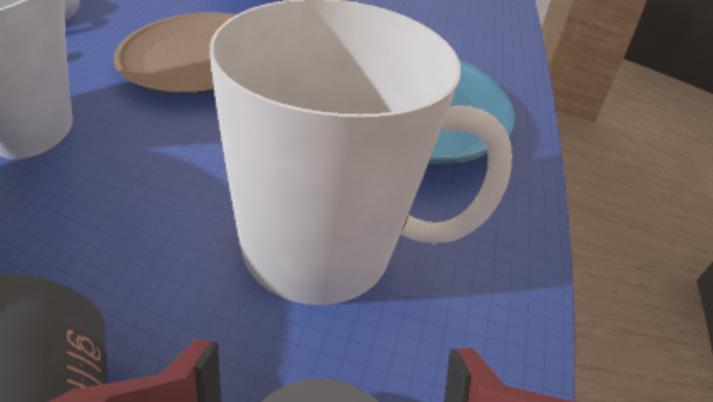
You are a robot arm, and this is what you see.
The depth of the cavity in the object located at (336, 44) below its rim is 110 mm.
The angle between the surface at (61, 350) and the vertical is 43°.
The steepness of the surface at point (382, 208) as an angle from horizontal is 86°.
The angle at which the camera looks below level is 44°.
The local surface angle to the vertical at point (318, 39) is 4°.
